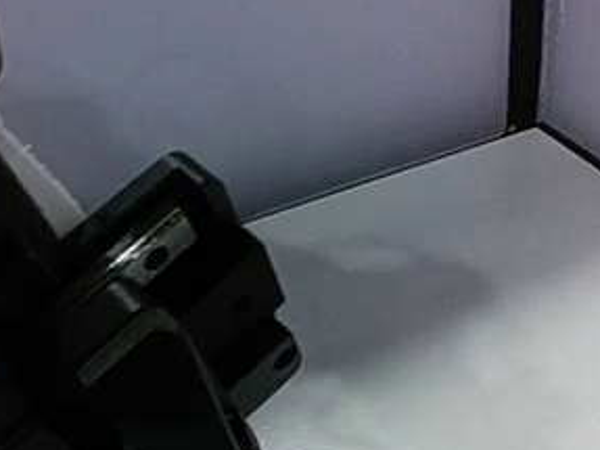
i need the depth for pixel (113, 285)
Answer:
13.0 cm.
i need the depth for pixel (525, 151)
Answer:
80.3 cm.
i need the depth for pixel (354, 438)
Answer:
50.5 cm.
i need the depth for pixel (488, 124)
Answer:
90.2 cm.
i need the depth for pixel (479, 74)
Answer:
85.4 cm.
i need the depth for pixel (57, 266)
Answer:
13.0 cm.
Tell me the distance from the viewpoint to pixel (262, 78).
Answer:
73.0 cm.
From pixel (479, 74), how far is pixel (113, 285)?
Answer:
79.3 cm.
